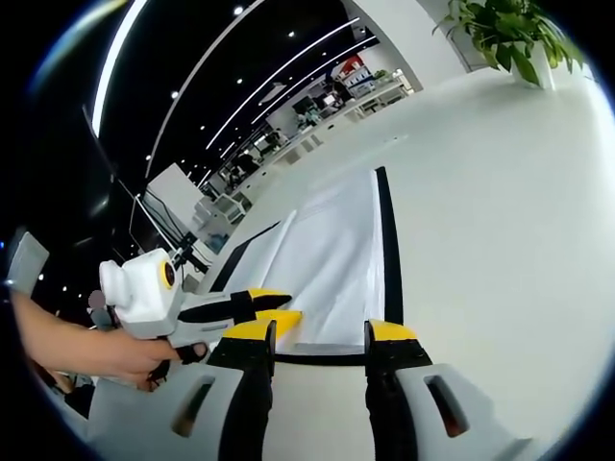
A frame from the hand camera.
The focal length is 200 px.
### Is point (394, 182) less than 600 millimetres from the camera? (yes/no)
Yes

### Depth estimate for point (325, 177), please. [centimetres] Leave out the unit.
51.9

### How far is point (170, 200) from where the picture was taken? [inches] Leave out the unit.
138.3

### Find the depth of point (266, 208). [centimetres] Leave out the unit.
69.7

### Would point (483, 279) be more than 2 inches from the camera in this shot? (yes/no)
Yes

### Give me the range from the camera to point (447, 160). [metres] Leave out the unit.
0.228

